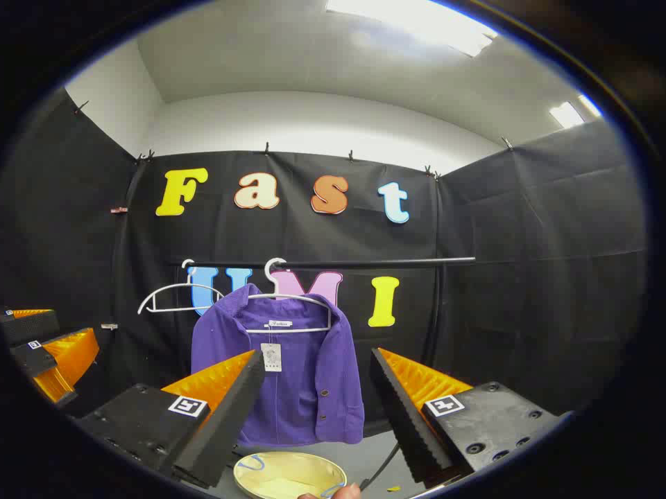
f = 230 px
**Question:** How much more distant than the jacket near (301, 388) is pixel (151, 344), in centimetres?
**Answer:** approx. 24.8cm

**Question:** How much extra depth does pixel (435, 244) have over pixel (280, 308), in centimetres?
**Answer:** approx. 75.2cm

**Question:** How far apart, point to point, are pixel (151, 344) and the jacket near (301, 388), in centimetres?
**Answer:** approx. 86.3cm

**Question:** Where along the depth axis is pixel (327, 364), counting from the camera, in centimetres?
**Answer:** approx. 48.3cm

